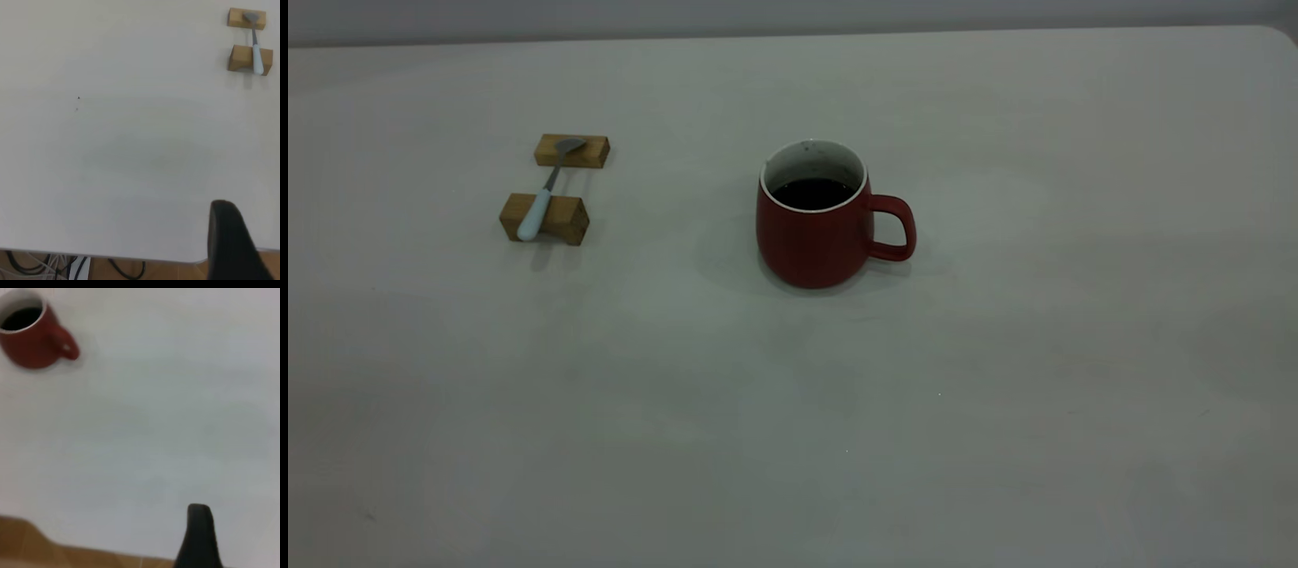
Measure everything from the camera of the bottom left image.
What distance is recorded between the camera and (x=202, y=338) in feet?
1.904

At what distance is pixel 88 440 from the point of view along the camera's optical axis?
518mm

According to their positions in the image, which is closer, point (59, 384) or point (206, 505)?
point (206, 505)

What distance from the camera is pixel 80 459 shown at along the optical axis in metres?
0.507

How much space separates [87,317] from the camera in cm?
60.8

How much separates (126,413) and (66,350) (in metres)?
0.132

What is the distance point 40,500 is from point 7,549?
27.93 inches

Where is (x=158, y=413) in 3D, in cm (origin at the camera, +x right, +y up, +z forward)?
(2.8, 2.1, 52.9)

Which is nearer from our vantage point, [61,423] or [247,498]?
[247,498]

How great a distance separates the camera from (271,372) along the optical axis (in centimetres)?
54.9

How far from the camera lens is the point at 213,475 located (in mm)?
487

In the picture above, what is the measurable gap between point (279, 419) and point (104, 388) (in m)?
0.266

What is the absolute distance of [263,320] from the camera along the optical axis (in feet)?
1.929

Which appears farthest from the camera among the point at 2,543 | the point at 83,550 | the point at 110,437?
the point at 2,543

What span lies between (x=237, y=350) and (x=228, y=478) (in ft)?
0.700

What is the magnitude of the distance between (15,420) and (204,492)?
0.973 feet

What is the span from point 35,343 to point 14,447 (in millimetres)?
152

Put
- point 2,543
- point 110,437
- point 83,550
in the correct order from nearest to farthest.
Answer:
point 83,550 < point 110,437 < point 2,543

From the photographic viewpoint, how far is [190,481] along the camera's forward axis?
1.591 ft

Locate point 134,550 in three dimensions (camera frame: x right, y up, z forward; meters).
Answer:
(-0.007, -0.156, 0.452)

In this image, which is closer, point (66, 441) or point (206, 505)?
point (206, 505)

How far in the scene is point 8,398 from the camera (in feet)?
1.816

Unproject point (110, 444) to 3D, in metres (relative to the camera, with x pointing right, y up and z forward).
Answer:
(-0.043, -0.023, 0.514)
